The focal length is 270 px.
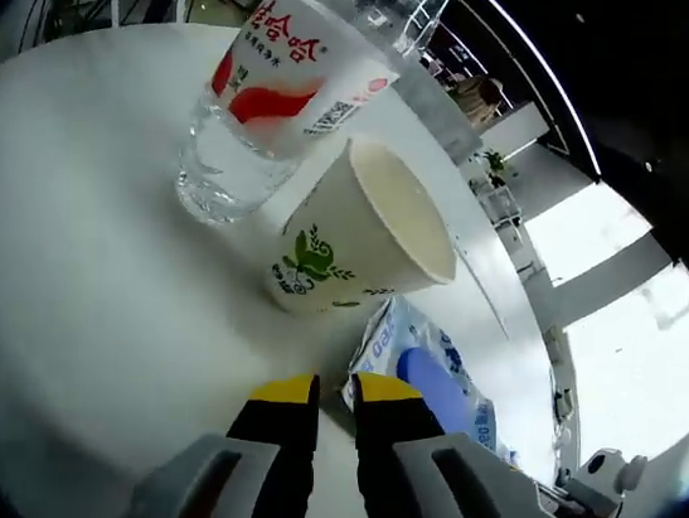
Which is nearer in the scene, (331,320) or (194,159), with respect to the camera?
(194,159)

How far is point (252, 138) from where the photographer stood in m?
0.08

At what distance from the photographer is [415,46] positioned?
0.215 feet

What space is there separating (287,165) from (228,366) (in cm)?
9.0

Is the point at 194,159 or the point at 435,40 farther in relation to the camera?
the point at 435,40

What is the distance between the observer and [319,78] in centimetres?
6.5

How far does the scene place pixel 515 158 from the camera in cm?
489.8

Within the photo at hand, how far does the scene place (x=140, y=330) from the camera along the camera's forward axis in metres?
0.08

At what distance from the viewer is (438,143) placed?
90.8 centimetres

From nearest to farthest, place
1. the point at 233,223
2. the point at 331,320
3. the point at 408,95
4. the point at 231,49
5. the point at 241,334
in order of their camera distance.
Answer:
the point at 231,49 → the point at 241,334 → the point at 233,223 → the point at 331,320 → the point at 408,95

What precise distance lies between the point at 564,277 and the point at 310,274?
367.5cm

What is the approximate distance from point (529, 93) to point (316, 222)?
6.17 metres

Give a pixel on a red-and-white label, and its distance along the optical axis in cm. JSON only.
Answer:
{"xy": [272, 83], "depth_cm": 6.7}

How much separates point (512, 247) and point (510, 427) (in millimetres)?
3399

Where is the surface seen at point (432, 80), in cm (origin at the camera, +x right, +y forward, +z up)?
(33.9, 80.5, 67.5)

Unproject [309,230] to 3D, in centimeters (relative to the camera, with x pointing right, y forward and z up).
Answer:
(-1.4, 10.3, 1.1)

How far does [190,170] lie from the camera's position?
10.3 centimetres

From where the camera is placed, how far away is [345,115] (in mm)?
86
